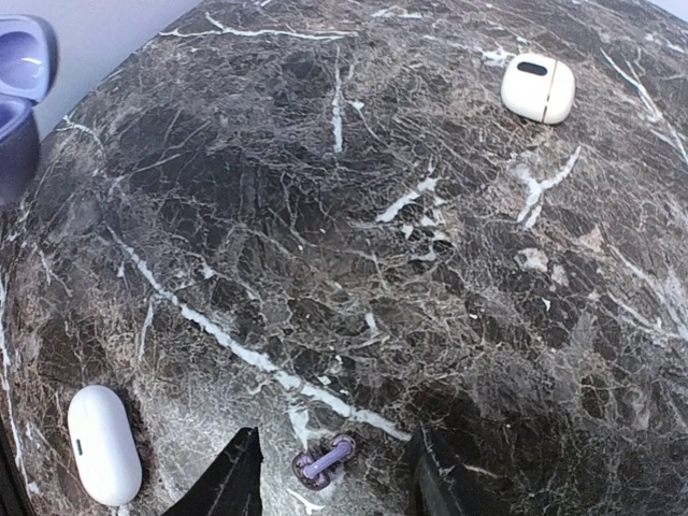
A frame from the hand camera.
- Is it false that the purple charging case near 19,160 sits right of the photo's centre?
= yes
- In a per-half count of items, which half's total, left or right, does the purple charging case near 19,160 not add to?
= right
